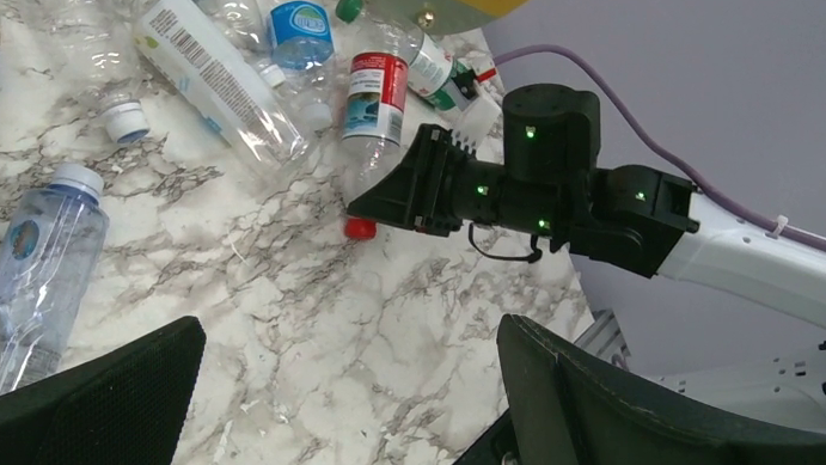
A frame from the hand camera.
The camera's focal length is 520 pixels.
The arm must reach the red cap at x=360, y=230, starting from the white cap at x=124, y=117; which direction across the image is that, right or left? right
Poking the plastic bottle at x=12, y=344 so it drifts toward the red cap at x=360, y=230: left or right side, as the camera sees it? left
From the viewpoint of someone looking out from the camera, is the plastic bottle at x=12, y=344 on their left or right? left
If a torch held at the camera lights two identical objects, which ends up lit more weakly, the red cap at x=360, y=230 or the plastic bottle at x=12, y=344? the red cap
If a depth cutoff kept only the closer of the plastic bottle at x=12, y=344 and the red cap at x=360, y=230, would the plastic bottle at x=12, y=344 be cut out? no
